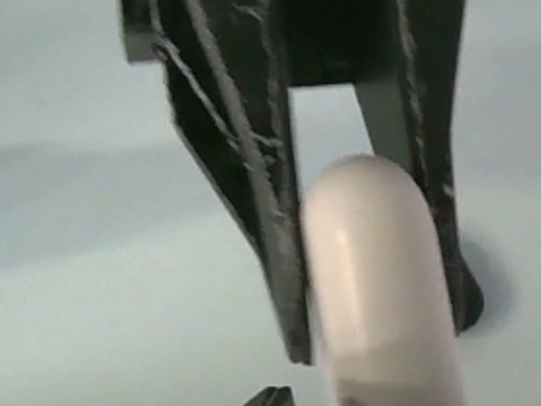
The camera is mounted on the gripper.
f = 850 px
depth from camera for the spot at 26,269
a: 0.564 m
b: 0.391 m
a
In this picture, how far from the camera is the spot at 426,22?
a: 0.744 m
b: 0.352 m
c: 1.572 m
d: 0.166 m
d
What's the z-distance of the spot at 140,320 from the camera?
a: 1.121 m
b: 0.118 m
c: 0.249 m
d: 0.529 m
d
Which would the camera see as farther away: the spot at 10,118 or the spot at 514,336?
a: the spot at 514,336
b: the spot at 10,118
b
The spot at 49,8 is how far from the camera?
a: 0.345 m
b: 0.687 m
b
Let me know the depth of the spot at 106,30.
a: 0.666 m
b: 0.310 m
a
